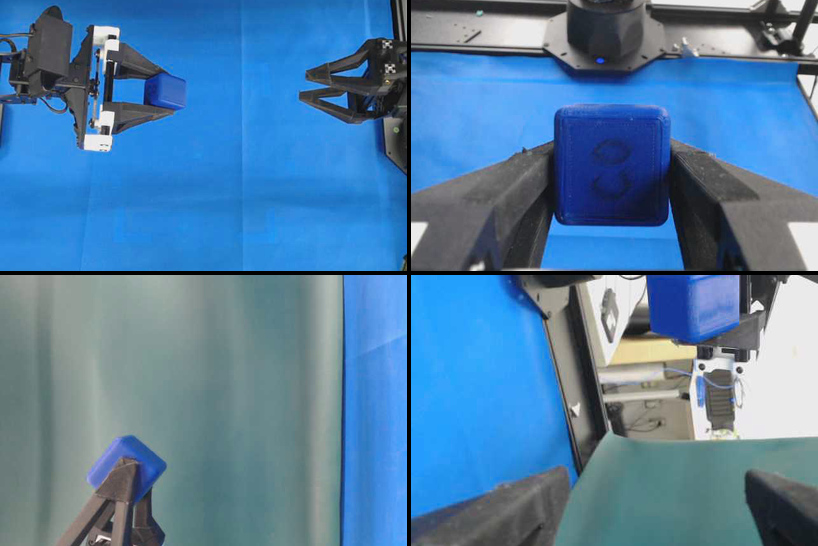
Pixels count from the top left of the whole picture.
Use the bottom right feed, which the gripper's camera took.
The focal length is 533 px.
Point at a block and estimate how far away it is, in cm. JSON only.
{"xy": [694, 298], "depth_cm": 29.2}
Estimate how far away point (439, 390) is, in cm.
52.3
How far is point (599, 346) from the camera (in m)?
1.228
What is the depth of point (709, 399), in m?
2.937
